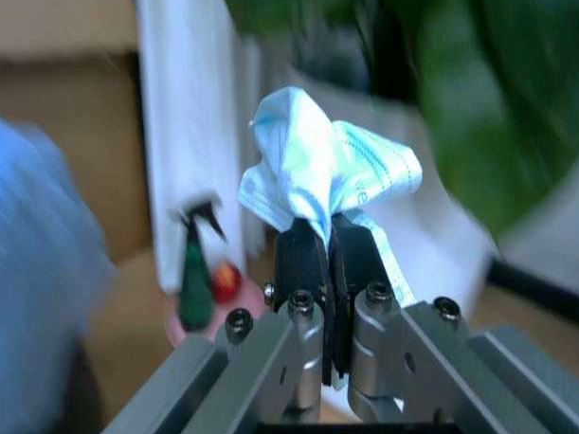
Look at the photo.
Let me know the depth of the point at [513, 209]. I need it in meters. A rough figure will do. 0.28 metres.
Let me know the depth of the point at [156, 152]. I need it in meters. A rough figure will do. 0.61 metres.
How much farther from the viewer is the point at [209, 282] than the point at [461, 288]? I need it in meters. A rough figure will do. 0.19 metres.
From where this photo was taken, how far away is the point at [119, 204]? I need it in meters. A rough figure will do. 0.75 metres.
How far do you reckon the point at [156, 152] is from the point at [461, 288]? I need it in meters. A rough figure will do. 0.57 metres.
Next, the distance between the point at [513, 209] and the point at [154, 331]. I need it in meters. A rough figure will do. 0.65 metres.
